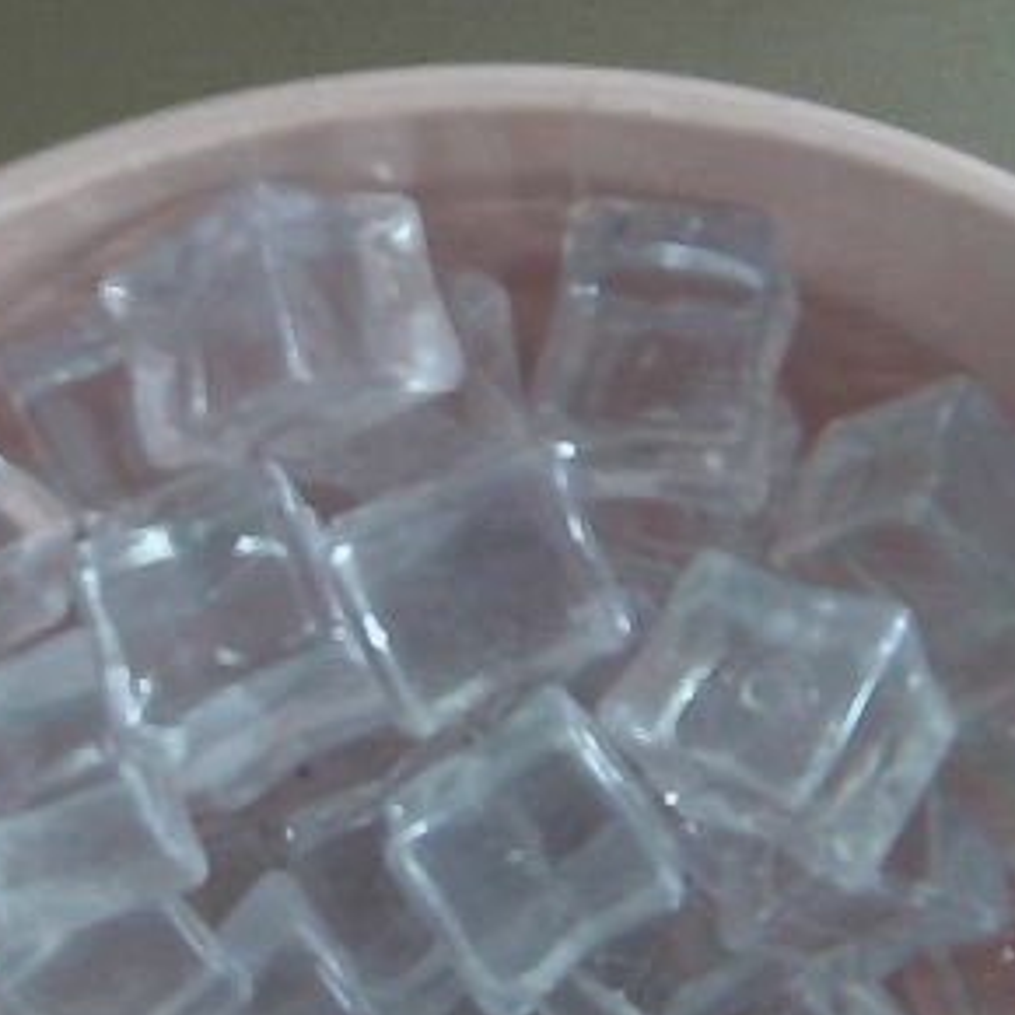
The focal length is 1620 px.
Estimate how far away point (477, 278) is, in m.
0.159
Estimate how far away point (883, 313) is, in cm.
15.4
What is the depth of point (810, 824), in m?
0.159
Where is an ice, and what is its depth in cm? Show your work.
Location: (782, 705)
Edge pixels: (643, 649), (933, 770)
Apparent span = sqrt((933 - 643)^2 + (770 - 649)^2) = 314 px
Actual span: about 3.0 cm
Depth = focal length * actual span / apparent span = 1620 * 3.0 / 314 = 15.5 cm
